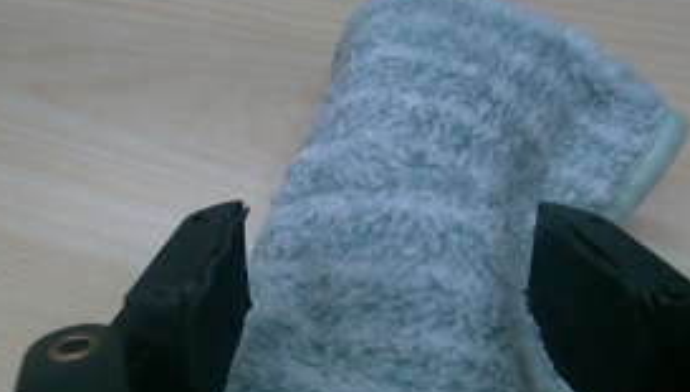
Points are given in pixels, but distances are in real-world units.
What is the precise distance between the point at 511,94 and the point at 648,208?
0.208 feet

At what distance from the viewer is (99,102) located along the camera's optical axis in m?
0.187

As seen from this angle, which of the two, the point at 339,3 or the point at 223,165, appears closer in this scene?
the point at 223,165

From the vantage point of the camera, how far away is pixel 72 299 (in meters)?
0.144

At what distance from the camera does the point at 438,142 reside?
0.410ft

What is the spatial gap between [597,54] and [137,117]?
14.1 centimetres

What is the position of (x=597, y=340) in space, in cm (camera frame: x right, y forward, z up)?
(3.5, 7.7, -2.0)

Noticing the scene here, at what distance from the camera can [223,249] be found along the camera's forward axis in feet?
0.272

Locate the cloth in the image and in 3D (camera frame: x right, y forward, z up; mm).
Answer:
(463, 117), at (28, 129, 18)

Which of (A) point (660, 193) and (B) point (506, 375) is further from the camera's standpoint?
(A) point (660, 193)

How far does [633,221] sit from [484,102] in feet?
0.213

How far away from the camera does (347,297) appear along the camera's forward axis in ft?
0.299

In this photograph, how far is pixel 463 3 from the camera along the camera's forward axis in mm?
138

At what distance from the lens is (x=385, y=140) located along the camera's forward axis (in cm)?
11.6

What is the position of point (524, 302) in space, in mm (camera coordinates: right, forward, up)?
(35, 106, -21)

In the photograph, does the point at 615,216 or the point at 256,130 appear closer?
the point at 615,216

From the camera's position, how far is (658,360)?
2.68 inches

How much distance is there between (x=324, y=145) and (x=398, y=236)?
0.029 metres
